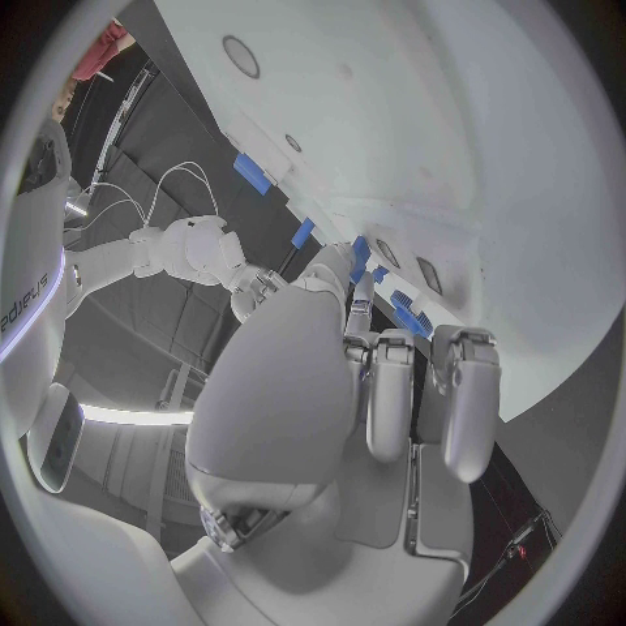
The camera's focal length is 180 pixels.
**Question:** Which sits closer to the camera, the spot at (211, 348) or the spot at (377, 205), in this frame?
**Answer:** The spot at (377, 205)

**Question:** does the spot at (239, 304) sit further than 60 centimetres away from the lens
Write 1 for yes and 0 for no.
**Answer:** 0

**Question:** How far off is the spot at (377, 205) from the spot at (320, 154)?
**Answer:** 3.9 centimetres

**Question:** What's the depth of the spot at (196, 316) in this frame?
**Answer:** 101.4 centimetres

